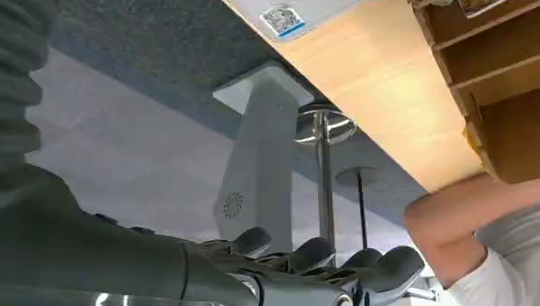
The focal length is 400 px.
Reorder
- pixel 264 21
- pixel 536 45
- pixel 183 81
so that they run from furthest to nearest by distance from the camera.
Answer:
pixel 183 81 > pixel 264 21 > pixel 536 45

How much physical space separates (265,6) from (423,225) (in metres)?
0.493

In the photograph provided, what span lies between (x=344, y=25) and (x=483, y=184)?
1.225ft

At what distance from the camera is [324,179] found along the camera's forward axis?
5.345ft

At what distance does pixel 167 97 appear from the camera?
1.671 meters

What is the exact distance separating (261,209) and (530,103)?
3.504 ft

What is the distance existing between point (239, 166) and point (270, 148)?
0.126 metres

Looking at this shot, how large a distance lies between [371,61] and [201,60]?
47.60 inches

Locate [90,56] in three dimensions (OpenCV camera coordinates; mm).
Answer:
(-613, -331, 1424)

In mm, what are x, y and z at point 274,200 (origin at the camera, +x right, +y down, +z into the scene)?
(18, 160, 1346)

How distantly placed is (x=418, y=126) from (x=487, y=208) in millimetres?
233

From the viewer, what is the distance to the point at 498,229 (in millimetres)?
758

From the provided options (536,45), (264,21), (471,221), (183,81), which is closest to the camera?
(536,45)

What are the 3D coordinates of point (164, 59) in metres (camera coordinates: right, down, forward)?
(-0.373, -0.335, 1.463)

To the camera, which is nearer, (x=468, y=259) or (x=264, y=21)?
(x=264, y=21)

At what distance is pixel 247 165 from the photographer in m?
1.388

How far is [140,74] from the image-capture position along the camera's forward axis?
153.1 centimetres

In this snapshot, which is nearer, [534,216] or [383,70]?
[383,70]

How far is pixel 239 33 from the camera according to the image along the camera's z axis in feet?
4.449

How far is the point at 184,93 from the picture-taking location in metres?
1.652

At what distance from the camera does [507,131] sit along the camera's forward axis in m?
0.262

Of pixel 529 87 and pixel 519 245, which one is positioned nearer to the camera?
pixel 529 87

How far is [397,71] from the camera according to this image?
13.86 inches
